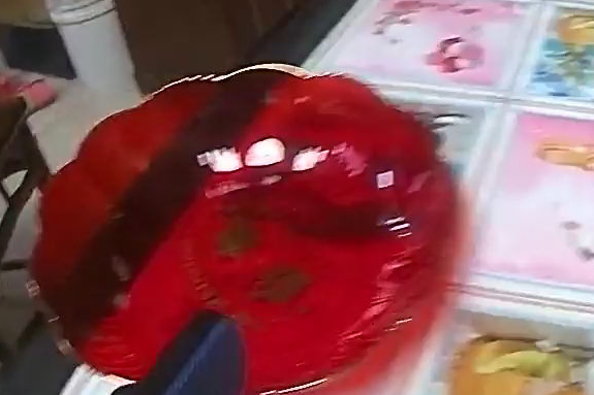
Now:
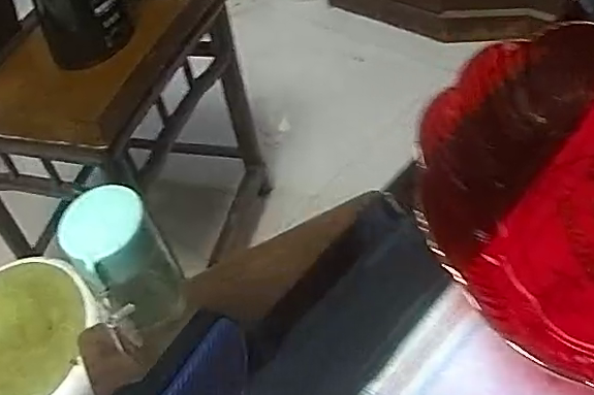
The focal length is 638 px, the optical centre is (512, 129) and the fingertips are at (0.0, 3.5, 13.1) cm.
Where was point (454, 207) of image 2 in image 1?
[68, 273]
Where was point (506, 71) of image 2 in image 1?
[111, 145]
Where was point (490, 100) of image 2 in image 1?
[99, 173]
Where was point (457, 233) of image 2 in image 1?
[71, 289]
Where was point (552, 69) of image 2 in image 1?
[158, 128]
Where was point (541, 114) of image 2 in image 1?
[150, 171]
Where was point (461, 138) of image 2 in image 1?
[73, 211]
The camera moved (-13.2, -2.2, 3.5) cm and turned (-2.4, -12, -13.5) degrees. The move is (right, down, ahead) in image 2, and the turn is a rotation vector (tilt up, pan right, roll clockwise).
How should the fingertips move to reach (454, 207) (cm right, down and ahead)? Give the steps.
Match in image 1: (68, 273)
Lens distortion: too large to triangulate
Depth: about 23.9 cm
Right of the camera = (x - centre x) * depth / focal length = (454 - 512) * 23.9 / 638 = -2.2 cm
Down from the camera = (y - centre y) * depth / focal length = (207 - 129) * 23.9 / 638 = 2.9 cm
From the fingertips = (right, down, depth) - fingertips = (-2.2, 2.9, 23.9) - (0.0, 3.5, 13.1) = (-2.2, -0.6, 10.8) cm
Would the fingertips close on that exact spot? no
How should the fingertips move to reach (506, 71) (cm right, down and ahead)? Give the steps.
Match in image 1: (111, 145)
Lens distortion: too large to triangulate
Depth: about 28.2 cm
Right of the camera = (x - centre x) * depth / focal length = (506 - 512) * 28.2 / 638 = -0.3 cm
Down from the camera = (y - centre y) * depth / focal length = (71 - 129) * 28.2 / 638 = -2.6 cm
From the fingertips = (right, down, depth) - fingertips = (-0.3, -2.6, 28.2) - (0.0, 3.5, 13.1) = (-0.3, -6.1, 15.1) cm
Would the fingertips close on that exact spot? no
